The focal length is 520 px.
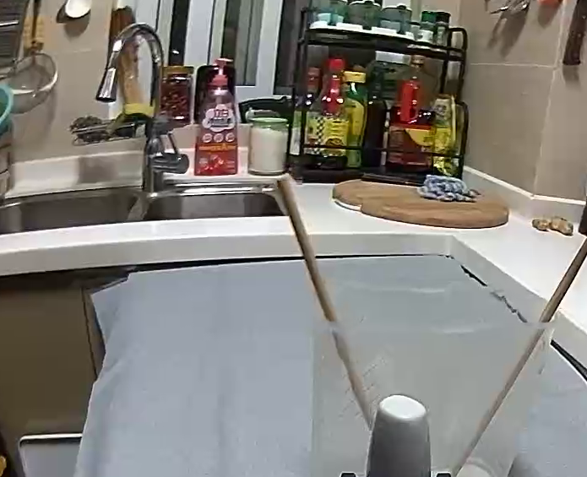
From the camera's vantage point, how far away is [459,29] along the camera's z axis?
1188 millimetres

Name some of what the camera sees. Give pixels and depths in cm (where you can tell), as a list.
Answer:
- grey-handled fork [397,451]: 10.0 cm
- clear plastic cup [421,349]
- grey mat [193,416]: 42.4 cm

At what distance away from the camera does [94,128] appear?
41.99 inches

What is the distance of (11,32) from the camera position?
1.11m

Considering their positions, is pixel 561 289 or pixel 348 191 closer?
pixel 561 289

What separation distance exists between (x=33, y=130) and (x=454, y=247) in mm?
1049

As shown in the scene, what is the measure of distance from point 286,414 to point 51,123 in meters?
1.08

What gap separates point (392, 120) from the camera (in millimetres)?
1206

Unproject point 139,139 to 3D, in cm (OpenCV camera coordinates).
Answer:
(-38.7, -25.7, 125.2)

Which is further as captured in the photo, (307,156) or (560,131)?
(307,156)

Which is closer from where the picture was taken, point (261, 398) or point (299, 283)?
point (261, 398)

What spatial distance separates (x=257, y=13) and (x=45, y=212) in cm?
72.1

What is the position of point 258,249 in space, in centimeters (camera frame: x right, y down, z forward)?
(-5.3, 1.5, 77.8)

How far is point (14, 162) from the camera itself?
3.958 feet

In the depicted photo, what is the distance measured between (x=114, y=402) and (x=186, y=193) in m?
0.75

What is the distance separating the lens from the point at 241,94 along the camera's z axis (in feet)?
4.48

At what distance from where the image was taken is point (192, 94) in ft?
4.12

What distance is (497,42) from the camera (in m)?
1.07
